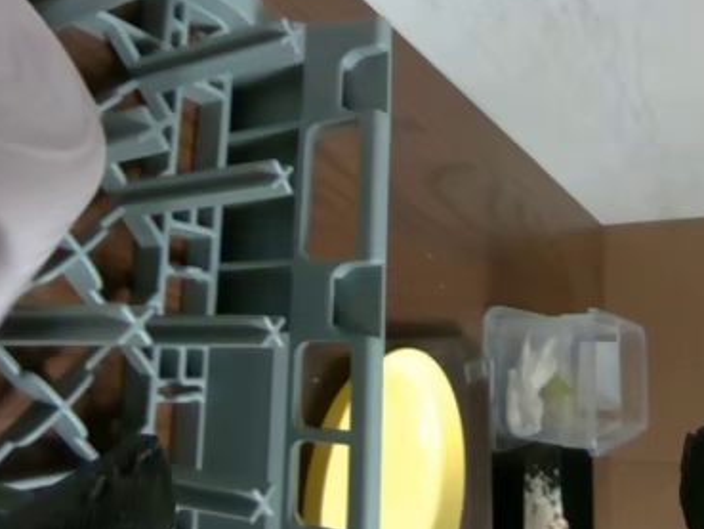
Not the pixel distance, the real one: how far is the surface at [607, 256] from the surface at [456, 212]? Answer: My estimate is 63.4 cm.
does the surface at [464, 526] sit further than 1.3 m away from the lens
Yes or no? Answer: No.
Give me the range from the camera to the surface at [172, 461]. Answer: 28.0 cm from the camera.
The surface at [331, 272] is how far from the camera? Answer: I'd say 26.2 cm.
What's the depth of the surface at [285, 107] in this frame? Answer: Looks like 29.1 cm.
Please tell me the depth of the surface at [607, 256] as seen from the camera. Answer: Somewhere near 108.4 cm.
